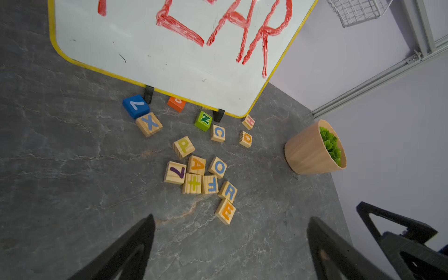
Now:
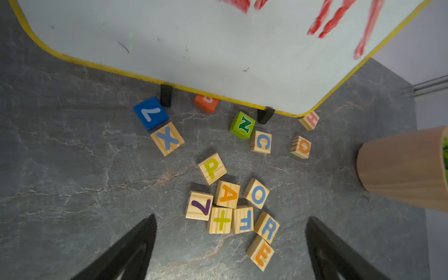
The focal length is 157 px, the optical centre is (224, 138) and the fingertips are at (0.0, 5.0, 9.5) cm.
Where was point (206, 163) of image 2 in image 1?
[179, 141]
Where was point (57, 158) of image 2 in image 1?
[56, 131]
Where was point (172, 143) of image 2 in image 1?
[153, 126]
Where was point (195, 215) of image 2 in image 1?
[173, 177]
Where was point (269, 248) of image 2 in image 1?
[231, 206]
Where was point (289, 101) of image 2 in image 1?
[233, 105]
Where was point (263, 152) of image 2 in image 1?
[220, 139]
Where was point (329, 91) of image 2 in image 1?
[254, 99]
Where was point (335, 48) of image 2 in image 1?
[251, 71]
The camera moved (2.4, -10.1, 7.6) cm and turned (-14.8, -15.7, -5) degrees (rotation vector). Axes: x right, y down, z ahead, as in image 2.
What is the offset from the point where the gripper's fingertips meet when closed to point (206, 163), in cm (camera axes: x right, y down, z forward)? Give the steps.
In image 1: (179, 141)
Lens distortion: small
Without the rotation = (179, 141) rotated by (14.8, 15.7, 5) degrees = (224, 98)
Parallax in y = 98 - 163 = -65 px
Pixels from centre = 98 - 138 = -40 px
Depth = (focal length * move down - pixels from centre * move ahead) / parallax = (157 * (-10.1) - (-40) * 7.6) / (-65) = (-1585.7 - (-304)) / (-65) = -1281.7 / (-65) = 19.7 cm
Right of the camera ≈ -2.3 cm
Down from the camera ≈ 3.0 cm
From the fingertips = (right, down, depth) - fingertips = (-2.3, 3.0, 19.7) - (0.0, 5.0, 9.5) = (-2.3, -2.0, 10.2) cm
Between the fingers? no
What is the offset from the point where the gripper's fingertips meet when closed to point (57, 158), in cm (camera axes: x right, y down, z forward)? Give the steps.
In image 1: (56, 131)
Lens distortion: small
Without the rotation = (56, 131) rotated by (14.8, 15.7, 5) degrees = (126, 84)
Parallax in y = 84 - 158 = -74 px
Pixels from centre = 84 - 138 = -54 px
Depth = (focal length * move down - pixels from centre * move ahead) / parallax = (157 * (-10.1) - (-54) * 7.6) / (-74) = (-1585.7 - (-410.4)) / (-74) = -1175.3 / (-74) = 15.9 cm
Right of the camera ≈ -17.1 cm
Down from the camera ≈ 2.0 cm
From the fingertips = (right, down, depth) - fingertips = (-17.1, 2.0, 15.9) - (0.0, 5.0, 9.5) = (-17.1, -3.0, 6.4) cm
Between the fingers? no
